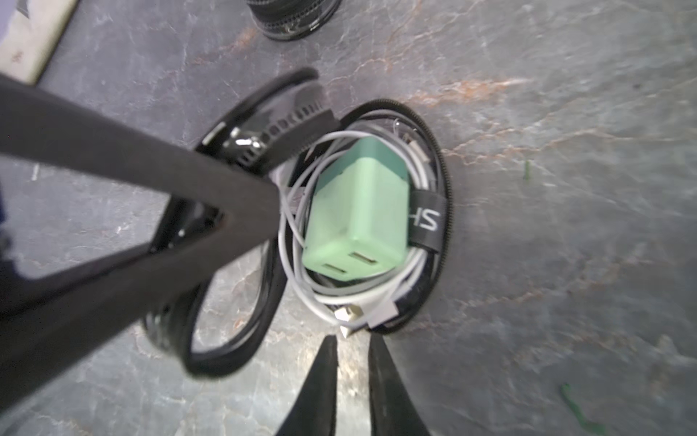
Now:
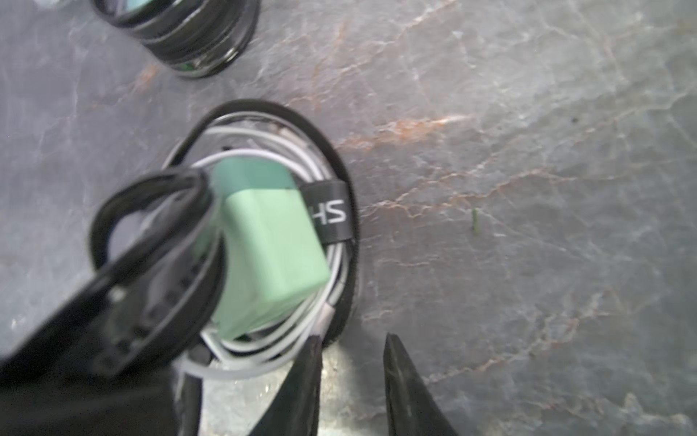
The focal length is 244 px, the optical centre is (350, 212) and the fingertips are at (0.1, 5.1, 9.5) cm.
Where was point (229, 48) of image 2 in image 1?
[316, 17]
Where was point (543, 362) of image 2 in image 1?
[579, 299]
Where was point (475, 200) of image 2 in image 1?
[528, 153]
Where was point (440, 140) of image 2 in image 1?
[501, 99]
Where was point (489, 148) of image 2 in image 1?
[547, 108]
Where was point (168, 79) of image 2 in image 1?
[262, 41]
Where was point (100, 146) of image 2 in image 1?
[201, 93]
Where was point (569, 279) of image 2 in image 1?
[615, 228]
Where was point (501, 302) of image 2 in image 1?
[544, 244]
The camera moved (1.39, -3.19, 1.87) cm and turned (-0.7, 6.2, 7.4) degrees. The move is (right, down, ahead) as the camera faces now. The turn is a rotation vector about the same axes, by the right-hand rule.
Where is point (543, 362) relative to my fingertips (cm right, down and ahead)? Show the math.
Match in image 1: (579, 299)
Lens distortion: small
Corrected for the turn = (579, 299) rotated by (0.7, -6.2, -7.4) degrees = (541, 262)
Shift in y = 262 - 362 = -100 px
Pixels from centre = 262 - 212 = 50 px
Depth = (focal length * move down - pixels from centre * move ahead) / shift = (244 * (-3.19) - 50 * 1.87) / (-100) = (-778.36 - 93.5) / (-100) = -871.86 / (-100) = 8.7 cm
Right of the camera: about 6.9 cm
Down from the camera: about 5.0 cm
Offset = (right, down, depth) - fingertips = (6.9, 5.0, 8.7) - (0.1, 5.1, 9.5) = (6.8, -0.1, -0.8) cm
Between the fingers? no
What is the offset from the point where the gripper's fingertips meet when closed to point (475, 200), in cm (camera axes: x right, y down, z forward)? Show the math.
Match in image 1: (528, 153)
Lens distortion: small
Corrected for the turn = (528, 153) rotated by (0.7, -6.2, -7.4) degrees = (483, 134)
Shift in y = 134 - 200 = -66 px
Pixels from centre = 134 - 212 = -78 px
Depth = (focal length * move down - pixels from centre * move ahead) / shift = (244 * (-3.19) - (-78) * 1.87) / (-66) = (-778.36 - (-145.86)) / (-66) = -632.5 / (-66) = 9.6 cm
Right of the camera = (x - centre x) * depth / focal length = (475 - 350) * 9.6 / 244 = 4.9 cm
Down from the camera = (y - centre y) * depth / focal length = (200 - 212) * 9.6 / 244 = -0.5 cm
Offset = (right, down, depth) - fingertips = (4.9, -0.5, 9.6) - (0.1, 5.1, 9.5) = (4.8, -5.6, 0.1) cm
Between the fingers? no
